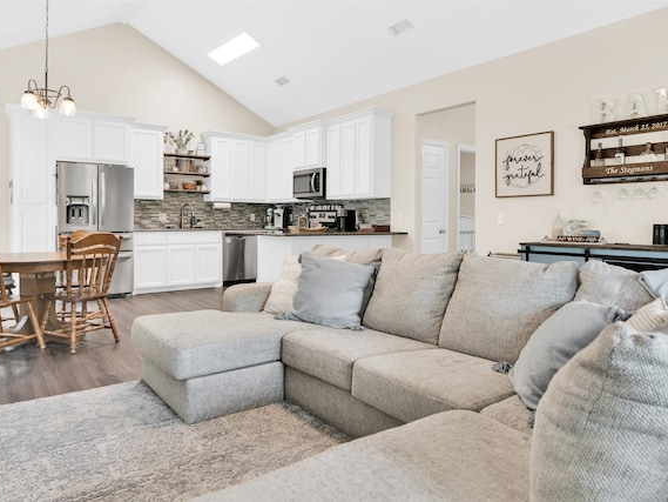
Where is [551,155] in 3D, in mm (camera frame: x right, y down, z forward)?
(2097, -918, 4963)

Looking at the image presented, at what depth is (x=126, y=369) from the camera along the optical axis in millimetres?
3531

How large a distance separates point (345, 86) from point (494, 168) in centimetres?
256

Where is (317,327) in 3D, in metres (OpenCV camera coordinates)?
(-0.09, 0.43, 2.90)

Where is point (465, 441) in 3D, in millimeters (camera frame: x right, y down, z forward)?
(371, 537, 1449)

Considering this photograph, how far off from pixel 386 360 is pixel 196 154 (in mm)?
6500

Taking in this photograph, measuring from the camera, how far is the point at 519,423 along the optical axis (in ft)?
5.33

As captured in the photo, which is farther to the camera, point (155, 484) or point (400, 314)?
point (400, 314)

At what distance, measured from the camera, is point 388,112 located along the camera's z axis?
21.8ft

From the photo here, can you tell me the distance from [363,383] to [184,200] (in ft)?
21.9

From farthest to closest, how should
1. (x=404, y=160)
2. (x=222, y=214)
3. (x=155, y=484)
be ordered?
(x=222, y=214), (x=404, y=160), (x=155, y=484)

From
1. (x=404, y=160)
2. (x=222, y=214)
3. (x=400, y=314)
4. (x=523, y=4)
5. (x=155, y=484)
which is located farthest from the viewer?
(x=222, y=214)

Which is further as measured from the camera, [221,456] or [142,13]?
[142,13]

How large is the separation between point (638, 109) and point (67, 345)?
5.14m

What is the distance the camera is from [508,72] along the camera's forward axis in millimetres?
5335

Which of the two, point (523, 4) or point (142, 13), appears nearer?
point (523, 4)

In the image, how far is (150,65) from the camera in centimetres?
781

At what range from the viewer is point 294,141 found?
7816mm

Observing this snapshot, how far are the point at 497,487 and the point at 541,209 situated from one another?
4.33 metres

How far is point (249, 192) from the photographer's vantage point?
333 inches

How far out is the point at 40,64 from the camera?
689 cm

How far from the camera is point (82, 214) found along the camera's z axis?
659cm

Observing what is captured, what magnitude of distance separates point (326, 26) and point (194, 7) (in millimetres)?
1858
